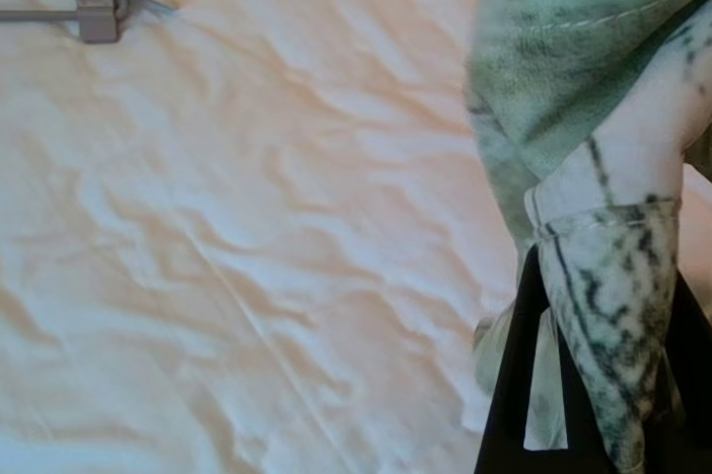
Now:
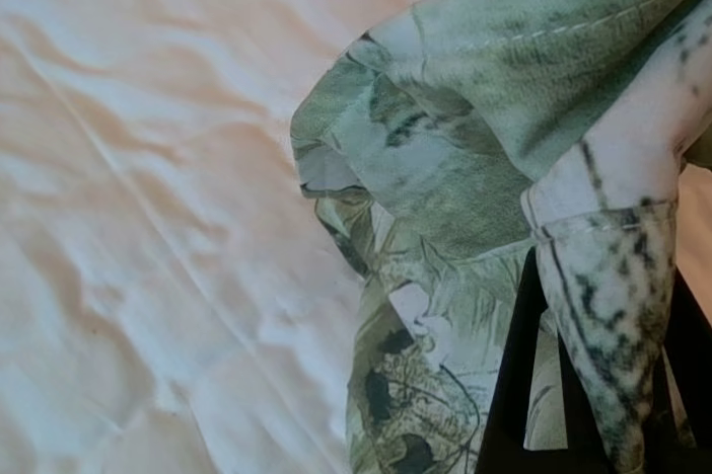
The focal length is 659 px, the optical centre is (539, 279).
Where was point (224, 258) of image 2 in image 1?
[350, 411]
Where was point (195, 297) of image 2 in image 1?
[325, 445]
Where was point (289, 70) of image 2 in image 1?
[402, 245]
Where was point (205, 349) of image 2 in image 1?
out of view
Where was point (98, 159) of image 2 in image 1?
[249, 328]
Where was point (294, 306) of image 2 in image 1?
[408, 452]
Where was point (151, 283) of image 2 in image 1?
[289, 433]
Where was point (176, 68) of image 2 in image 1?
[311, 248]
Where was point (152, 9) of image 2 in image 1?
[293, 200]
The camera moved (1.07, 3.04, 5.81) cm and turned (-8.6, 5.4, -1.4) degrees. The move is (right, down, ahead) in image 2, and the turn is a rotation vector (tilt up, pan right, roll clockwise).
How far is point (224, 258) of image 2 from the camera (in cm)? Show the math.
Same point in image 1: (350, 411)
Lens distortion: small
Corrected for the turn = (350, 411) rotated by (8.6, -5.4, 1.4) degrees = (283, 307)
Shift in x = 283 - 224 = 59 px
Pixels from centre = 283 - 539 = -256 px
Depth = (focal length * move right - pixels from centre * move ahead) / shift = (659 * 1.07 - (-256) * 5.81) / 59 = (705.13 - (-1487.36)) / 59 = 2192.49 / 59 = 37.2 cm
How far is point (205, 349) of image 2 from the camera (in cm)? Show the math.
Same point in image 1: out of view, so can't triangulate
Estimated depth ≈ 35.2 cm
